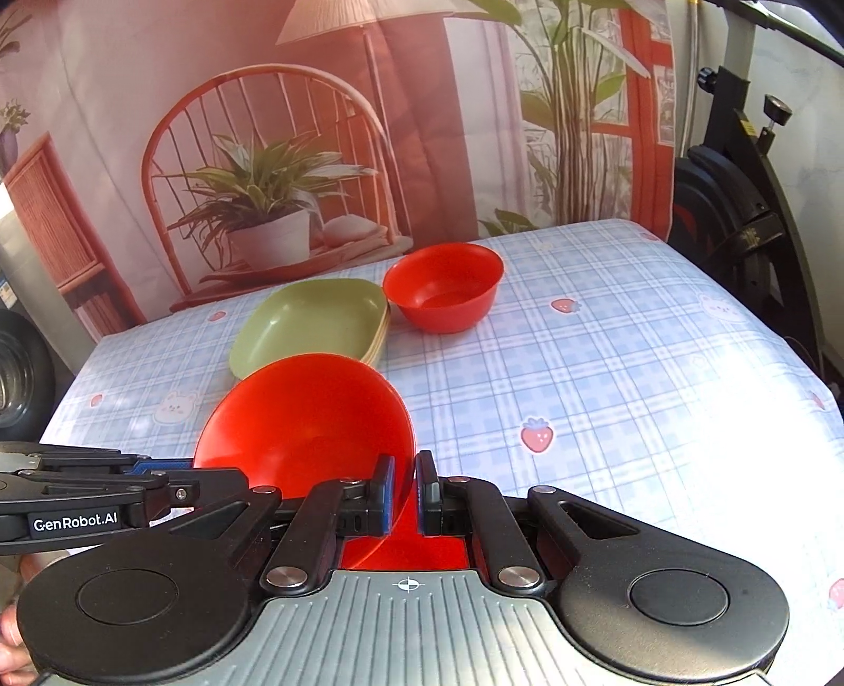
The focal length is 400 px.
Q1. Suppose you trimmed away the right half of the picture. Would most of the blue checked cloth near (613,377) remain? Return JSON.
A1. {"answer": "no"}

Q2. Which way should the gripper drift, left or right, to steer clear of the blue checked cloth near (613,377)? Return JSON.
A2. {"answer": "left"}

